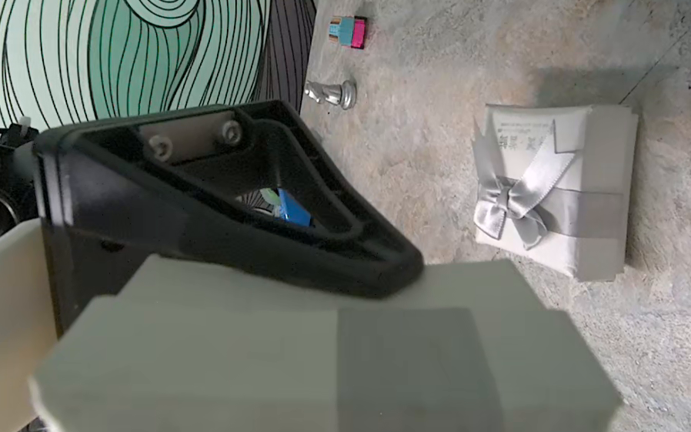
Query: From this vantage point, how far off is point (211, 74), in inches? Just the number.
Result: 28.1
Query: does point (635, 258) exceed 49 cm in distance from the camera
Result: no
